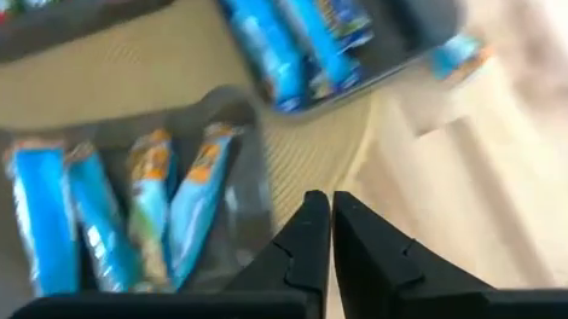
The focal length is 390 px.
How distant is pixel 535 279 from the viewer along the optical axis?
290 mm

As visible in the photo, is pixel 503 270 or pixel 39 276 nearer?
pixel 39 276

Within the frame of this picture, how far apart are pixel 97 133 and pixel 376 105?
0.691 ft

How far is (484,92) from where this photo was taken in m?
0.307

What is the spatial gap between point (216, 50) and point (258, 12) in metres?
0.051

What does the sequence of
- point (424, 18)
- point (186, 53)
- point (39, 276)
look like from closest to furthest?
point (39, 276), point (424, 18), point (186, 53)

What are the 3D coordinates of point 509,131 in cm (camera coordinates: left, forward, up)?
(-17.9, 30.3, 2.2)

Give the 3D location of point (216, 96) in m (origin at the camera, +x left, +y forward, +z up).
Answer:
(0.041, 0.241, 0.039)

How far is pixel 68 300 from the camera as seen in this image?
0.123 ft

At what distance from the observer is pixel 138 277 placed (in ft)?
0.878

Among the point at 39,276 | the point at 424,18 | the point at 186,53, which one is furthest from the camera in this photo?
the point at 186,53

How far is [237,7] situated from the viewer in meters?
0.290

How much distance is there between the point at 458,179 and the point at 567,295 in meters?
0.286

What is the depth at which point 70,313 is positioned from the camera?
3.5 cm

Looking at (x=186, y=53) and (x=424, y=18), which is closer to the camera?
(x=424, y=18)

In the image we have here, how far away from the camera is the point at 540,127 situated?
0.302 metres

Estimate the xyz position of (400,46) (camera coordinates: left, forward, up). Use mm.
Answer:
(-91, 299, 88)

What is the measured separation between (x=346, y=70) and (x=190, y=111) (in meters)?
0.113

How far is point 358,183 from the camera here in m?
0.306

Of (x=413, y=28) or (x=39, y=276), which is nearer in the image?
(x=39, y=276)

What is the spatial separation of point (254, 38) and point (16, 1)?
0.563ft

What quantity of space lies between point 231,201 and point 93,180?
0.331 feet

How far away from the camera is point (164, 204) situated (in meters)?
0.276
